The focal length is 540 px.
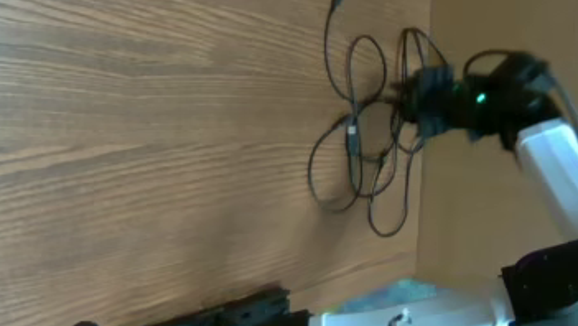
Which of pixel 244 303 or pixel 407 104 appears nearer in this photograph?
pixel 244 303

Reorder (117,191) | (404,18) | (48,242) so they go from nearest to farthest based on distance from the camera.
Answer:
(48,242) < (117,191) < (404,18)

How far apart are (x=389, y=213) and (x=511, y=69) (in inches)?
13.73

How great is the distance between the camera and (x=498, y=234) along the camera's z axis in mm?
967

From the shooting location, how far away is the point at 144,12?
1.819 ft

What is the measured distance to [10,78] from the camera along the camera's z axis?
0.46 m

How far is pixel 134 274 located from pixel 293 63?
1.168 ft

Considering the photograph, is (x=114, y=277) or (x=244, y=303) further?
(x=244, y=303)

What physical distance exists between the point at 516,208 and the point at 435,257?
0.586 feet

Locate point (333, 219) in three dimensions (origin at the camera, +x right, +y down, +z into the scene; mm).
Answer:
(68, 88, 842)

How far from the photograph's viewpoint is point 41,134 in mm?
483

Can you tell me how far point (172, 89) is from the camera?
59.0cm

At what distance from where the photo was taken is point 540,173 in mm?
580

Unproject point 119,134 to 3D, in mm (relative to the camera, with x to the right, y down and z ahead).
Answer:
(-176, -30, 544)

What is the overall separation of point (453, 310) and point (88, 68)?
1.357ft

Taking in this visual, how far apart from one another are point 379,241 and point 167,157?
48.6cm

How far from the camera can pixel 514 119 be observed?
2.138ft

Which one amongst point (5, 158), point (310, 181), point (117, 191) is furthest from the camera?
point (310, 181)

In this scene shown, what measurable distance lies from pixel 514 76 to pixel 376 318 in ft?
1.24

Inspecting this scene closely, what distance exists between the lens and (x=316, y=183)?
2.641 ft

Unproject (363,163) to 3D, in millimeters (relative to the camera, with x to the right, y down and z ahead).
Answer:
(120, 1, 894)

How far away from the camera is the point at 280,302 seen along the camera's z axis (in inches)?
28.79

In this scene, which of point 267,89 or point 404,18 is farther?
point 404,18
